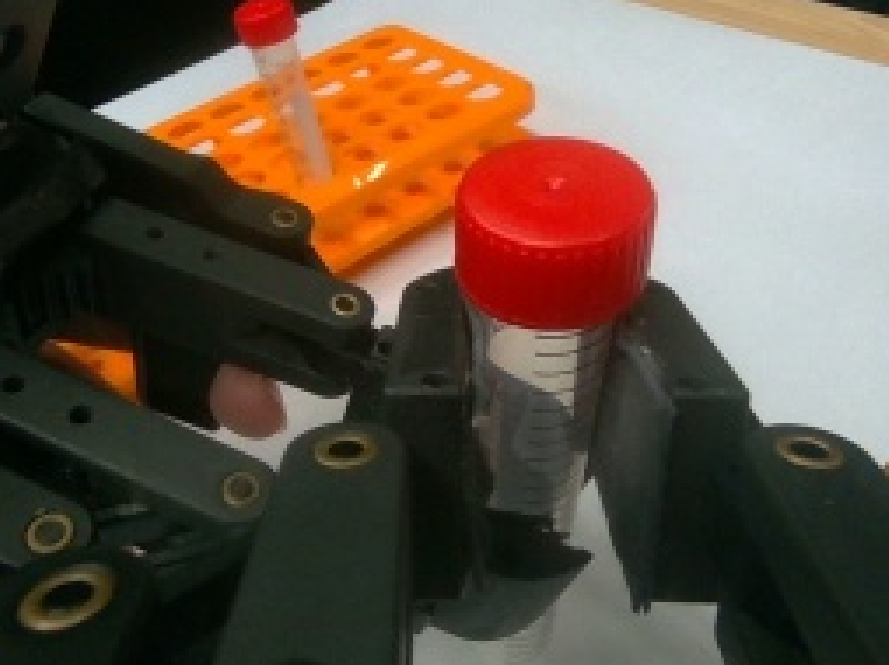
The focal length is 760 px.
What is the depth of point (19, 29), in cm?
10.3
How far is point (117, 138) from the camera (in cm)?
13.4
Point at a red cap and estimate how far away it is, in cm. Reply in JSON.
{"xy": [554, 208], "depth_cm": 6.5}
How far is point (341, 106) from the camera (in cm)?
36.3
